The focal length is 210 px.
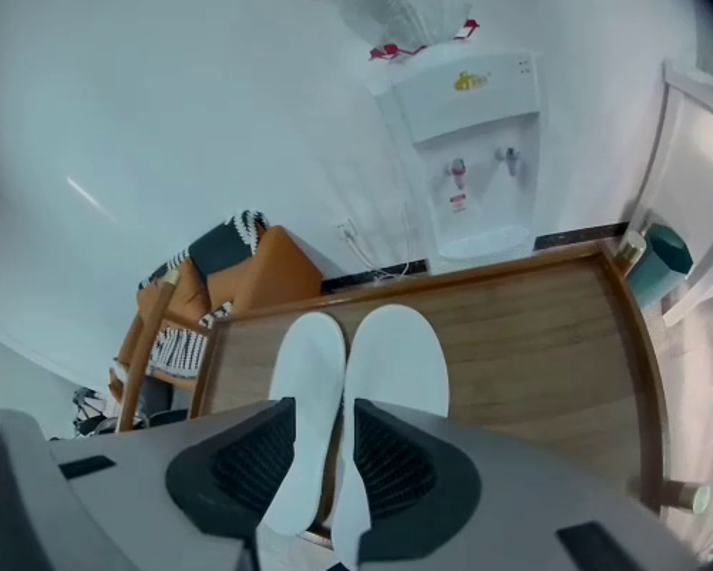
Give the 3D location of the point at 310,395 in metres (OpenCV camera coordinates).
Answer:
(-0.049, 0.125, 0.223)

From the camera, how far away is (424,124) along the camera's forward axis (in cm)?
29.8

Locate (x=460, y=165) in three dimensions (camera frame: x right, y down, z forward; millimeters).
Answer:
(189, -211, 346)

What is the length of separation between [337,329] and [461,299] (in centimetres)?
15.1

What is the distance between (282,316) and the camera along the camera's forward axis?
329 mm

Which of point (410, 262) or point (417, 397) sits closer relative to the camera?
point (417, 397)

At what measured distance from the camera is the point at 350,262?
3.376ft

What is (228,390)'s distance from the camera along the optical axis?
29.8cm

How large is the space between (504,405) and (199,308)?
3.988 feet

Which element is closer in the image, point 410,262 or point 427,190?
point 427,190

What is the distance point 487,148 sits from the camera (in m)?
0.338

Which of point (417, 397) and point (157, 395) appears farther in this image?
point (157, 395)

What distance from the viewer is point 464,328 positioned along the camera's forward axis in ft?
0.713

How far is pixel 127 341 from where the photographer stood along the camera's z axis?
109.7cm

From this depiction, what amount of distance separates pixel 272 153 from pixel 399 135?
0.481m

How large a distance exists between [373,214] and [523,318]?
0.682 m

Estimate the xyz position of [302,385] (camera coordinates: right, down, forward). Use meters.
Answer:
(-0.061, 0.117, 0.231)

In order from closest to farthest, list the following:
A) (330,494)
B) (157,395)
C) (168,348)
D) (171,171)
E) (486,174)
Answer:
(330,494) < (486,174) < (171,171) < (168,348) < (157,395)

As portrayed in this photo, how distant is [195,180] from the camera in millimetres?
649

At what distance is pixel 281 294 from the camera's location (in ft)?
2.579

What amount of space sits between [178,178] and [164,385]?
1616 millimetres

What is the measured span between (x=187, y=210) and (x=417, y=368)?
1.066 metres

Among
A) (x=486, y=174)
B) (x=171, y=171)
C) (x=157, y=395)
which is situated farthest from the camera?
(x=157, y=395)
